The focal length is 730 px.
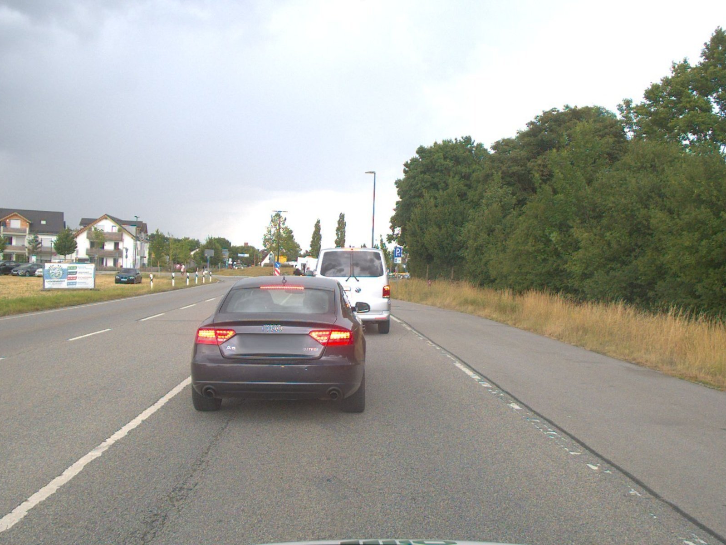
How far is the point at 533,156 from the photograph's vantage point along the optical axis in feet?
174

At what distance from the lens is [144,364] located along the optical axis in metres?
11.5

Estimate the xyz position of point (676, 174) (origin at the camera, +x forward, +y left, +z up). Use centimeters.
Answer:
(2161, -925, 275)

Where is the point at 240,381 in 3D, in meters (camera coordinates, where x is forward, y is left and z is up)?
(6.98, 1.17, -0.99)

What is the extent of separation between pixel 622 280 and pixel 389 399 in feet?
63.7

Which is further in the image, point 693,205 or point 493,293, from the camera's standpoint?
point 493,293

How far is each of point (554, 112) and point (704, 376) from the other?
42844 millimetres

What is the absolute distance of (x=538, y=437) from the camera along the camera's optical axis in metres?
6.74

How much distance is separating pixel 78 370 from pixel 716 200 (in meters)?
17.9

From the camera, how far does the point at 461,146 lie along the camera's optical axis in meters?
71.4

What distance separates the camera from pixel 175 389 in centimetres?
908

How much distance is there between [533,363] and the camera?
12753 millimetres

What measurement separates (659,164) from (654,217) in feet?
19.4

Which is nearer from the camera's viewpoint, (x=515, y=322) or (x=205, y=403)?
(x=205, y=403)

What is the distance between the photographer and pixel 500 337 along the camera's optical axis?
17754mm

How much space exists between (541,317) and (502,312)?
528 centimetres

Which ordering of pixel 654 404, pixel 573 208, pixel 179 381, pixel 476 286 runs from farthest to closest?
pixel 476 286 → pixel 573 208 → pixel 179 381 → pixel 654 404

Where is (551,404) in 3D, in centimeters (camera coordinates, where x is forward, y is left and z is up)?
(850, -218, -146)

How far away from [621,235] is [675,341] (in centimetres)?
1256

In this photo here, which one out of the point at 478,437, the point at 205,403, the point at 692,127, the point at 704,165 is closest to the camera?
the point at 478,437

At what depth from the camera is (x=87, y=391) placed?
896 cm

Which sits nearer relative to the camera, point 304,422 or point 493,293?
point 304,422

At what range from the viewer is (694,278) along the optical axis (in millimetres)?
21096
